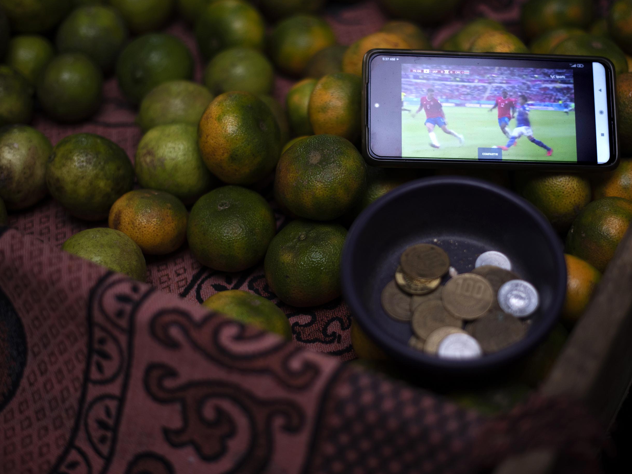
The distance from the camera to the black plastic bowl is 0.47 m.
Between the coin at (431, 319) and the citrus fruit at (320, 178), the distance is 0.11 m.
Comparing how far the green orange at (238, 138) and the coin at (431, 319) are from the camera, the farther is the green orange.
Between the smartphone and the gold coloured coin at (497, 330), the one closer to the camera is the gold coloured coin.
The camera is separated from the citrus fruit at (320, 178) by 0.47 m.
